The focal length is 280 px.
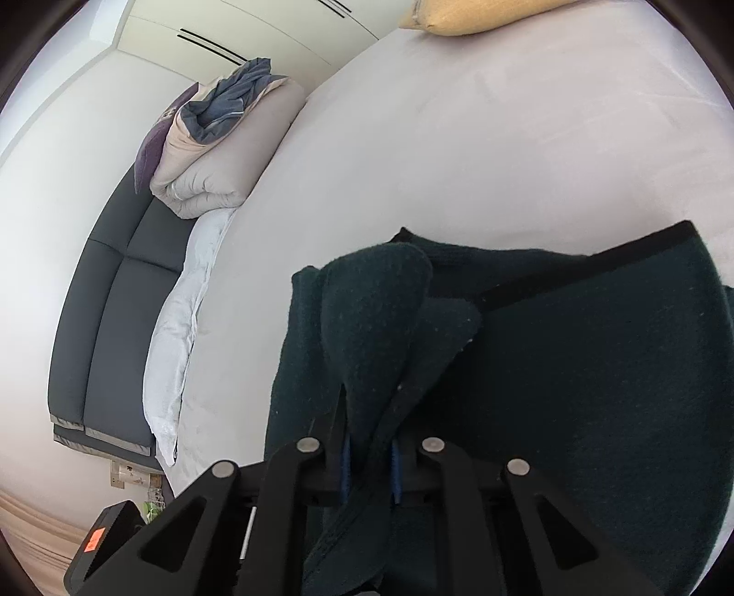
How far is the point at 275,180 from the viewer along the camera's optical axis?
666 millimetres

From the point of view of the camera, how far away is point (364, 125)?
0.387m

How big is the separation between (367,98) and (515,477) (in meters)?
0.606

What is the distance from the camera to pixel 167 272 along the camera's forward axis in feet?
3.715

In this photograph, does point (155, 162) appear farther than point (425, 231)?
Yes

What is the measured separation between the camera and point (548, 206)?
14.2cm

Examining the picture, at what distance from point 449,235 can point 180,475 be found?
867 millimetres

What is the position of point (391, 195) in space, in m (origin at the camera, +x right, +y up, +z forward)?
(0.023, 0.121, 0.263)

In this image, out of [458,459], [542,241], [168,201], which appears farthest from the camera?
[168,201]

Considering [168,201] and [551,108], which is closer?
[551,108]

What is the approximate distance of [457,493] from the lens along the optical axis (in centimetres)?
5.8

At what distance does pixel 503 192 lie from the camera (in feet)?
0.561

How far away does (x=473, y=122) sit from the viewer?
0.212 meters

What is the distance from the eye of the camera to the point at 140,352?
3.240ft

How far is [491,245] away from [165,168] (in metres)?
1.213

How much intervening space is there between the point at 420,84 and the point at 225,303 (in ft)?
1.945

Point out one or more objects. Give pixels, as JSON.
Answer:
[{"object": "garment", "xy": [596, 366]}, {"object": "dark sofa", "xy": [109, 298]}]

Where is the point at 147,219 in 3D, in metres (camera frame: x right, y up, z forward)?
(-1.159, 0.507, 1.075)
